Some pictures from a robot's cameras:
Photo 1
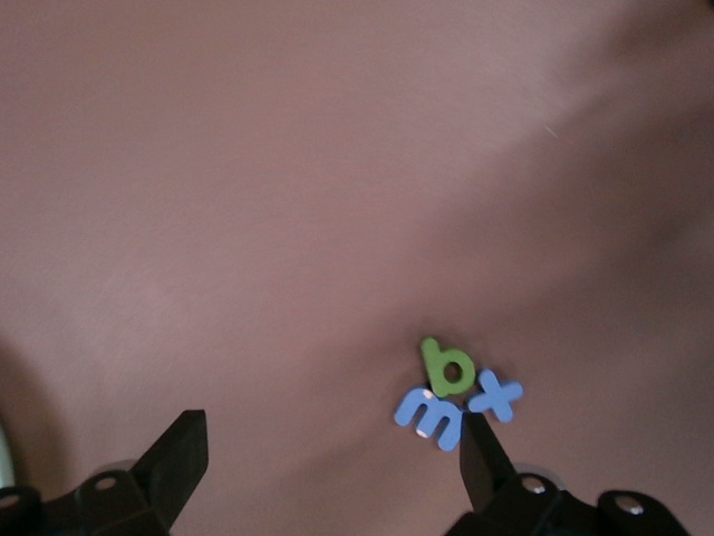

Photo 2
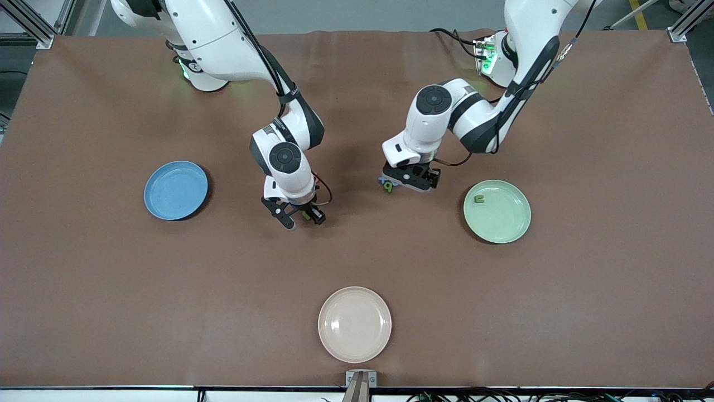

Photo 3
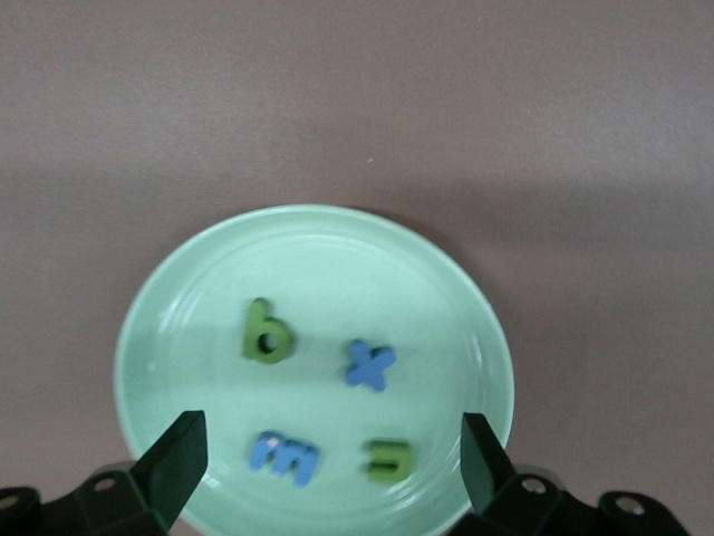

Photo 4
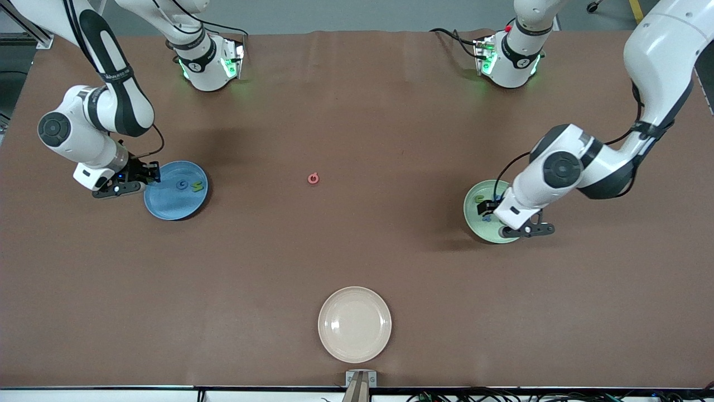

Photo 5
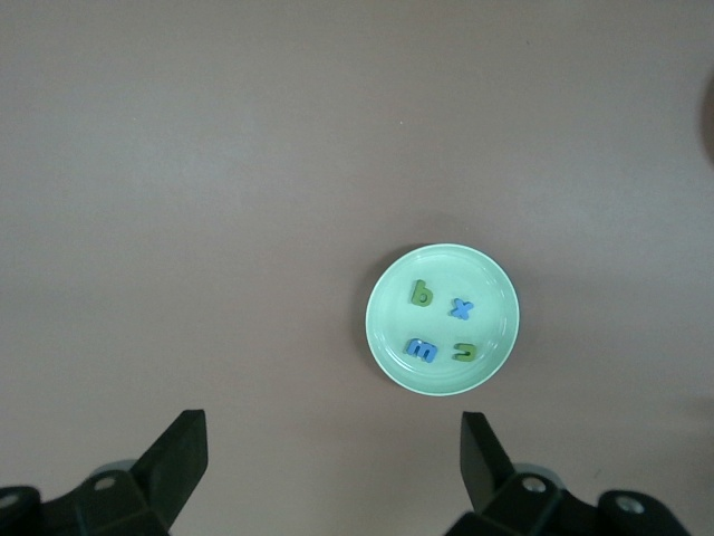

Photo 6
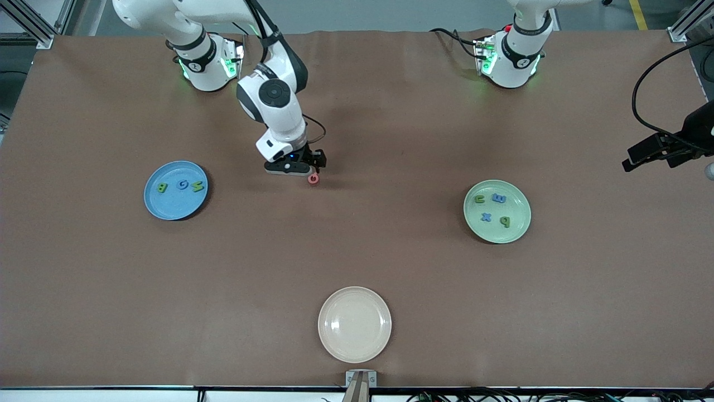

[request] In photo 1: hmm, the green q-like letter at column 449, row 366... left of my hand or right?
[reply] right
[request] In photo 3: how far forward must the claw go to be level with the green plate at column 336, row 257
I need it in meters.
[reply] approximately 0.06 m
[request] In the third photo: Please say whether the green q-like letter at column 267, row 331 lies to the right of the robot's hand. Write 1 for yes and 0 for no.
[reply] 0
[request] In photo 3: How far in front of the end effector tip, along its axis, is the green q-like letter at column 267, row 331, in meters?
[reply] approximately 0.06 m
